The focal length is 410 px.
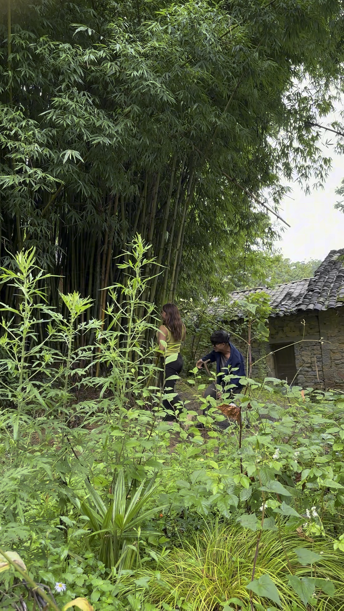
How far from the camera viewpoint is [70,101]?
12.3ft

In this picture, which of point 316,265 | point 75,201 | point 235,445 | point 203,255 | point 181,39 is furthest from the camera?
point 316,265

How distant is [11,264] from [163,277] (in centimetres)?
207

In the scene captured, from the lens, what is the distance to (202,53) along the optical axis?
13.1ft

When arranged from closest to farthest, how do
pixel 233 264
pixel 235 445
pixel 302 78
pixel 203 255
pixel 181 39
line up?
1. pixel 235 445
2. pixel 181 39
3. pixel 302 78
4. pixel 203 255
5. pixel 233 264

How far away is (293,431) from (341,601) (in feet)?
2.43

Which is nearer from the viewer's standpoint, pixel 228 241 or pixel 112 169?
pixel 112 169

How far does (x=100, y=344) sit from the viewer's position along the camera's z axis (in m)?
1.47

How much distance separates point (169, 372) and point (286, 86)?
4320mm

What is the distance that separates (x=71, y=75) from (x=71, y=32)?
856mm

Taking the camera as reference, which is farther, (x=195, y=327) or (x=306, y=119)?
(x=195, y=327)

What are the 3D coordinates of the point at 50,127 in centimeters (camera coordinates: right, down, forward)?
(-119, -174, 401)

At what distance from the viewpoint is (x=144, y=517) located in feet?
4.41

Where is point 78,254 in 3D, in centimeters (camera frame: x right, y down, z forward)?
(-118, -65, 516)

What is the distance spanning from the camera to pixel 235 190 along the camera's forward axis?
6426mm

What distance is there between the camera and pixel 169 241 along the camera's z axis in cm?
560

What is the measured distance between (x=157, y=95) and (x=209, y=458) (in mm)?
3411

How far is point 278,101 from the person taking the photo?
5.36 metres

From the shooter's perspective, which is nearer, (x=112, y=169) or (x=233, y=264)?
(x=112, y=169)

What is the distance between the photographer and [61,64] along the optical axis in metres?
3.81

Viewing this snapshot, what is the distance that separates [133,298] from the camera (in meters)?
1.45

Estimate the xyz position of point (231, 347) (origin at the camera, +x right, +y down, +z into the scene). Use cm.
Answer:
(54, 39, 377)

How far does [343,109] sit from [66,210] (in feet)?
16.7
